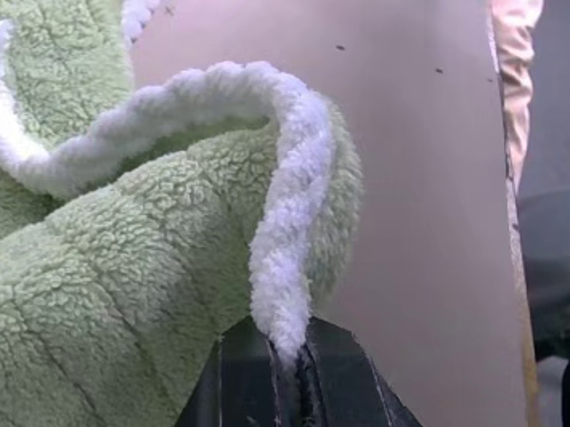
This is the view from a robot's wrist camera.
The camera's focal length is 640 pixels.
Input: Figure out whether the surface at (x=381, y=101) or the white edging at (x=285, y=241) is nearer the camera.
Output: the white edging at (x=285, y=241)
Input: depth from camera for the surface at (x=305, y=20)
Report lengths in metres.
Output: 0.236 metres
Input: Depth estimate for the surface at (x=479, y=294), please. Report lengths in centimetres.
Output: 16.5 centimetres
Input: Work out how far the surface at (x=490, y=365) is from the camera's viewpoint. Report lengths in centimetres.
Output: 15.0 centimetres
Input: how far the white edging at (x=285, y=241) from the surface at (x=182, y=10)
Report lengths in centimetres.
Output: 15.9 centimetres
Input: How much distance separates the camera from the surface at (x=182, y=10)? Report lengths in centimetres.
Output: 22.0 centimetres
